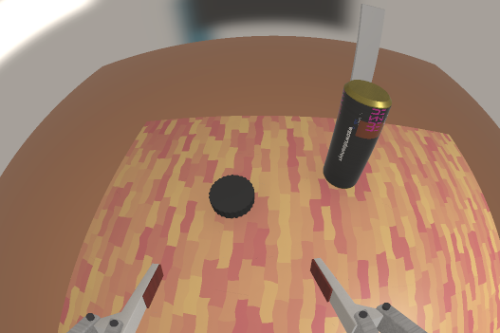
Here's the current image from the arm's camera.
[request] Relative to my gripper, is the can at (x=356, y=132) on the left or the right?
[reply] The can at (x=356, y=132)? right.
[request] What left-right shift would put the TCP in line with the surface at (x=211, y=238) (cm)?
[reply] 2.8 cm left.
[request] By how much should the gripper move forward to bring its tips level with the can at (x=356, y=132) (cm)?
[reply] I'd say 6.9 cm.
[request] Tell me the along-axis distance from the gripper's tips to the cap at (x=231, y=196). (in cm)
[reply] About 12.5 cm, forward only.
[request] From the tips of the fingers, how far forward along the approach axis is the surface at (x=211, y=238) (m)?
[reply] The surface at (x=211, y=238) is 0.101 m ahead.
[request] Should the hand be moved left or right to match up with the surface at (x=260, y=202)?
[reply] Right, I think.
